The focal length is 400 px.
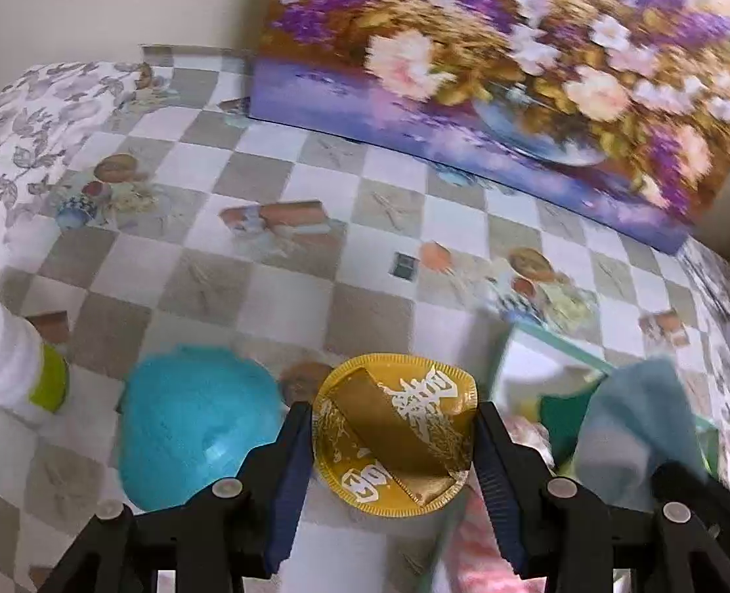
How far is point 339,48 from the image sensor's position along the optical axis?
34.3 centimetres

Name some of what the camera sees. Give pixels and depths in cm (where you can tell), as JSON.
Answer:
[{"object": "round gold-lidded cup", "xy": [395, 437], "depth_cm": 10.7}, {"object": "blue toy", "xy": [195, 430], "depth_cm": 16.7}, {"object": "green band", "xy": [50, 378]}, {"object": "flower painting", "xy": [510, 37], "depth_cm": 31.3}]

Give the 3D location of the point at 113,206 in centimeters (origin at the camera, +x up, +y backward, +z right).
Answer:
(8.4, -31.7, -23.4)

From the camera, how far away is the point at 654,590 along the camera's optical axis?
4.4 cm

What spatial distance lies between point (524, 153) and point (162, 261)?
373mm

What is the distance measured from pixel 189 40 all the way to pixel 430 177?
37.8 cm

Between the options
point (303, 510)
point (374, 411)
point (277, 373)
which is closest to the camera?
point (374, 411)

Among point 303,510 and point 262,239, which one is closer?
point 303,510

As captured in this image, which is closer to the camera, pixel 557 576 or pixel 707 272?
pixel 557 576

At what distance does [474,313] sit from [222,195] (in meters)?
0.247

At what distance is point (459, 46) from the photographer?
12.94 inches

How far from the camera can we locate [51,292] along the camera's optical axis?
0.264m

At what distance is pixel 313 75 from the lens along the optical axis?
36.4 centimetres

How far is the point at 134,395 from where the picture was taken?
6.68 inches

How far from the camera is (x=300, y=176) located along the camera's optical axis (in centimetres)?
37.2

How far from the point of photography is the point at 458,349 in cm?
31.4

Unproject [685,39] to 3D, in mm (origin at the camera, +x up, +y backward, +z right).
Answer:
(284, -260, 336)

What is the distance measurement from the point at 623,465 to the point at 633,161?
1.310 feet
